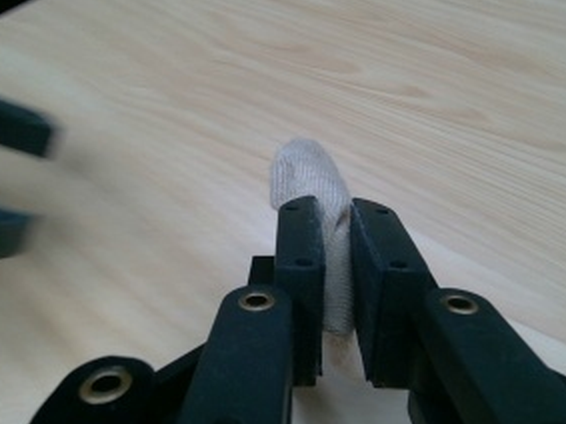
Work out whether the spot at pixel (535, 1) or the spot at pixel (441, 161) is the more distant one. spot at pixel (535, 1)
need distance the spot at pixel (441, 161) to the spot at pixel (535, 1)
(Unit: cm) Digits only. 17.4
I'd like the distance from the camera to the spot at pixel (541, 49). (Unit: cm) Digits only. 26.7
